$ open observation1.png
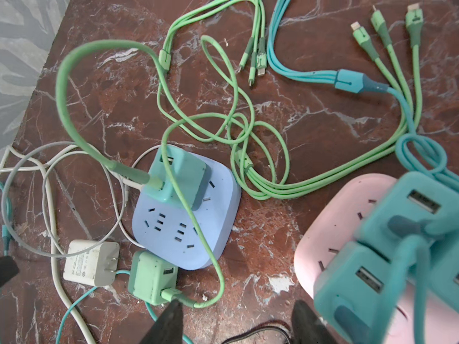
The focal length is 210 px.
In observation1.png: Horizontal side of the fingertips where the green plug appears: right
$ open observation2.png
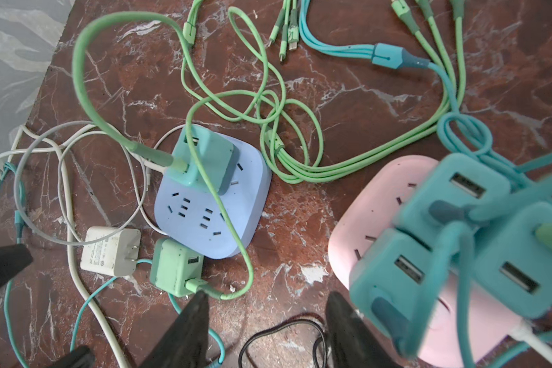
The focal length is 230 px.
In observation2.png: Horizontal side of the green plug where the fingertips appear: left
